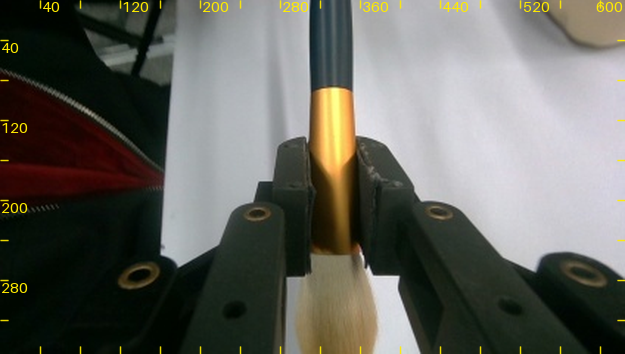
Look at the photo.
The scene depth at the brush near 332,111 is 0.09 m.
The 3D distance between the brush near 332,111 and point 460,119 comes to 0.16 m.
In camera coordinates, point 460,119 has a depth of 0.21 m.
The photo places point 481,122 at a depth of 0.21 m.
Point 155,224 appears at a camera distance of 0.21 m.
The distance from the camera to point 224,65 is 0.25 m.
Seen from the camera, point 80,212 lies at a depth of 0.20 m.
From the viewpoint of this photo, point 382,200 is 0.07 m away.
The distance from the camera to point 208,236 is 0.19 m.
